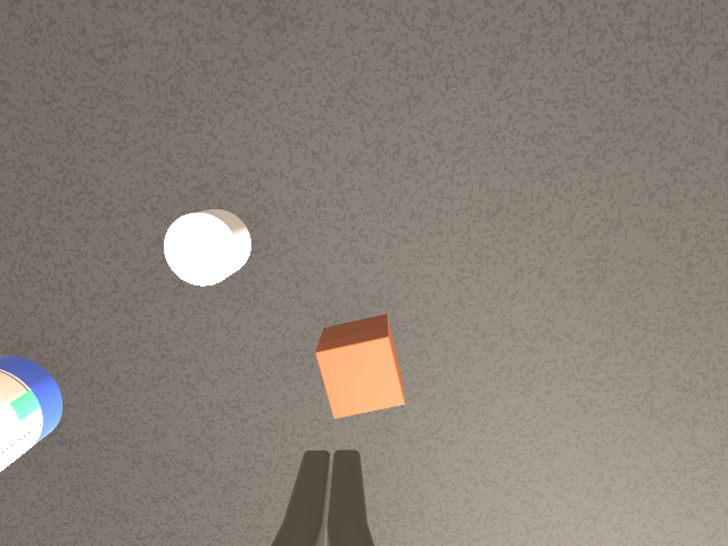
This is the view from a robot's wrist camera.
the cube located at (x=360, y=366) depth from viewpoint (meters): 0.198
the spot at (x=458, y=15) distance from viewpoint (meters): 0.197
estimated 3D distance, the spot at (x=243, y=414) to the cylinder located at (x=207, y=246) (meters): 0.099
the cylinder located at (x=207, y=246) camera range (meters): 0.198
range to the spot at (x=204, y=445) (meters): 0.246
